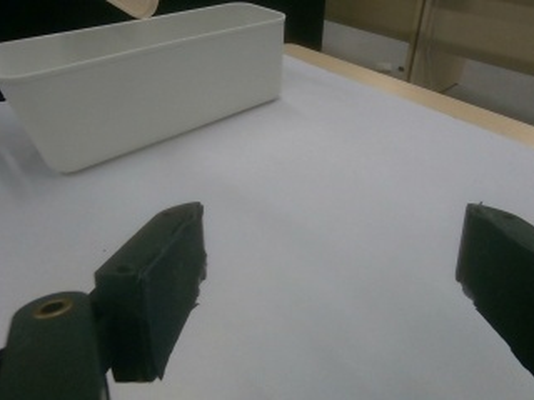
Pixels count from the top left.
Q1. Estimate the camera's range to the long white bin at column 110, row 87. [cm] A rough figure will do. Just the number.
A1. 30

